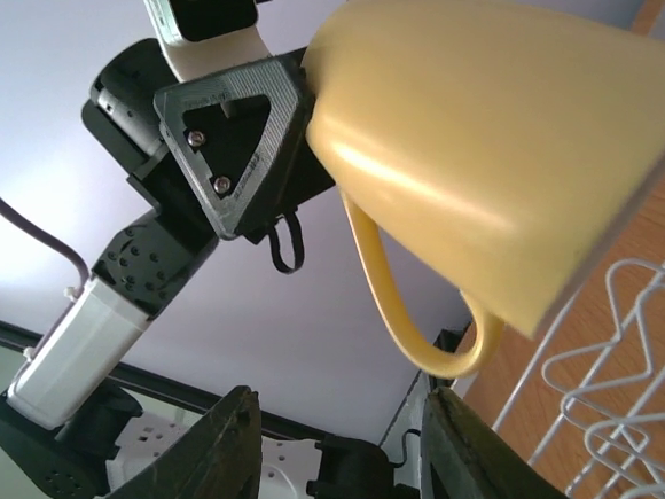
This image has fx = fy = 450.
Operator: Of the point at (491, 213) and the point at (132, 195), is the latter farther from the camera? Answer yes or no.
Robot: Yes
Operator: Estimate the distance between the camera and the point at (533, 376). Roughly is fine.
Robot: 41 centimeters
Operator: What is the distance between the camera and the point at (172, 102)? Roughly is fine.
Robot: 18 centimeters
